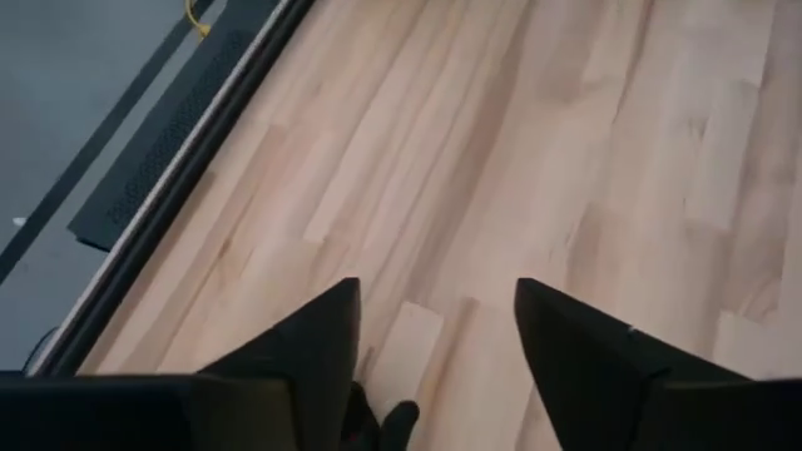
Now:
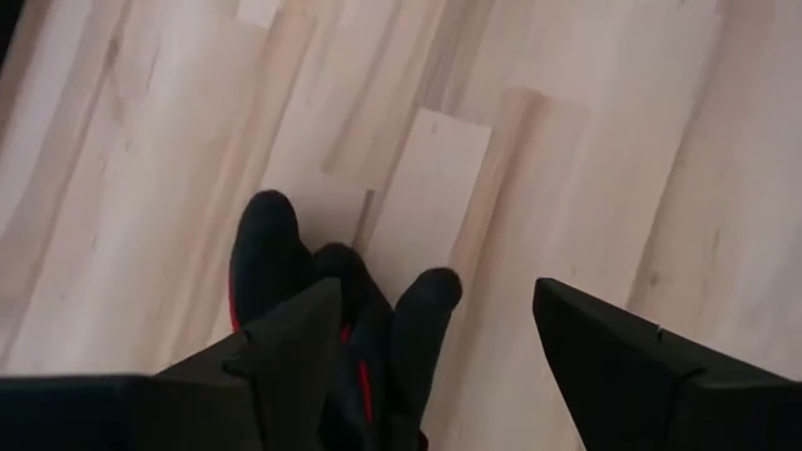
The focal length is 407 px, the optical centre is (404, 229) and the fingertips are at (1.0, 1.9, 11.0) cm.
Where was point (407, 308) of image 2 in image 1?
[388, 427]
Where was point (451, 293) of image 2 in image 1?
[413, 416]
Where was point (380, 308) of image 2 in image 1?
[372, 424]
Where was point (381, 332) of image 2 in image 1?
[373, 441]
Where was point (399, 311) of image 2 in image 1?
[383, 428]
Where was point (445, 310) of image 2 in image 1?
[410, 425]
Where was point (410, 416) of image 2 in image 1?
out of view
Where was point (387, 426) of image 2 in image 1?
out of view
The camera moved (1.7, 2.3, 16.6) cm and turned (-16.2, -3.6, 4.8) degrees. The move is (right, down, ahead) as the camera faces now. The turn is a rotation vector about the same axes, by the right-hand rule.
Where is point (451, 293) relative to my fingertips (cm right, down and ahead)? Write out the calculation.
In image 1: (413, 416)
Lens distortion: small
With the camera's turn undone = (413, 416) rotated by (16.2, 3.6, -4.8) degrees = (447, 288)
Parallax in y = 288 - 293 = -5 px, too small to triangulate
Depth by eye ≈ 15.9 cm
Right of the camera = (x - centre x) * depth / focal length = (451 - 404) * 15.9 / 407 = 1.8 cm
Down from the camera = (y - centre y) * depth / focal length = (293 - 229) * 15.9 / 407 = 2.5 cm
Offset = (right, down, depth) - fingertips = (1.8, 2.5, 15.9) - (1.0, 1.9, 11.0) = (0.8, 0.6, 4.9) cm
Between the fingers? no
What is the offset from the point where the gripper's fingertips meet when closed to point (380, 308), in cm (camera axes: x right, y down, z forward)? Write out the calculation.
In image 1: (372, 424)
Lens distortion: small
With the camera's turn undone = (372, 424) rotated by (16.2, 3.6, -4.8) degrees = (410, 297)
Parallax in x = 410 - 380 = 30 px
Pixels from centre = 410 - 404 = 6 px
Depth = (focal length * move right - pixels from centre * move ahead) / parallax = (407 * 1.7 - 6 * 16.6) / 30 = (691.9 - 99.6) / 30 = 592.3 / 30 = 19.7 cm
Right of the camera = (x - centre x) * depth / focal length = (380 - 404) * 19.7 / 407 = -1.2 cm
Down from the camera = (y - centre y) * depth / focal length = (308 - 229) * 19.7 / 407 = 3.8 cm
Offset = (right, down, depth) - fingertips = (-1.2, 3.8, 19.7) - (1.0, 1.9, 11.0) = (-2.2, 1.9, 8.7) cm
Between the fingers? no
